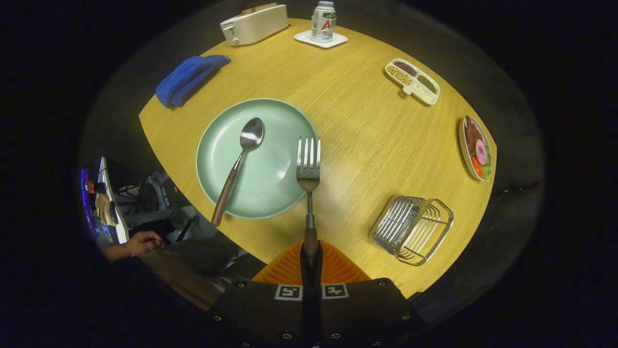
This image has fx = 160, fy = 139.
At which pixel can you see the divided snack tray, and how far away, in cm? Answer "absent" if you can't see it.
Answer:
(412, 80), 26.1 centimeters
Estimate the distance from the camera to the pale green plate. In cm, please. Answer "absent" if you can't see it.
Answer:
23.4 centimeters
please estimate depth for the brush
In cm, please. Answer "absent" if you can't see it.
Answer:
absent
Let me know the depth of point (189, 148). In cm, please.
Answer:
24.0 centimeters
